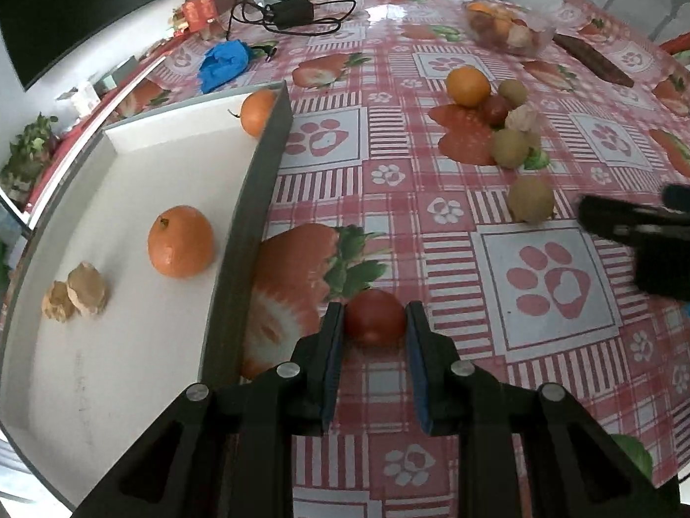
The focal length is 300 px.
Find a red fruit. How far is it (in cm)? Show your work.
Location: (374, 312)
Opposite edges: (345, 317), (405, 317)
Span in pixels = 405 - 345 = 60 px
True span ≈ 2.3 cm
Depth = focal length × true span / span in pixels = 300 × 2.3 / 60 = 11.5 cm
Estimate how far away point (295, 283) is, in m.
0.14
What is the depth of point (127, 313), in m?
0.13
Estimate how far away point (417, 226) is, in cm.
15.4
